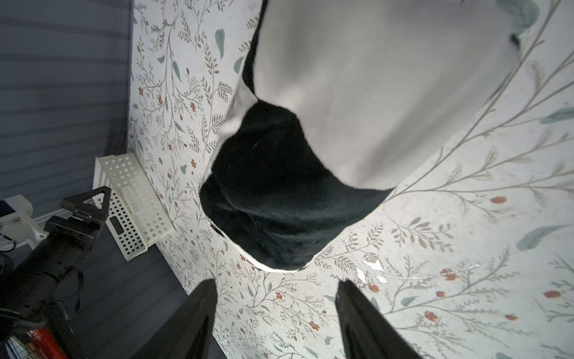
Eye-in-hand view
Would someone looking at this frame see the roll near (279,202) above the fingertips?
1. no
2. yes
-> 2.
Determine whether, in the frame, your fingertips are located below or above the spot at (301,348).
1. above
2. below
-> 1.
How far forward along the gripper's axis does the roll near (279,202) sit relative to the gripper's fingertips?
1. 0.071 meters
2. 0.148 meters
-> 1.
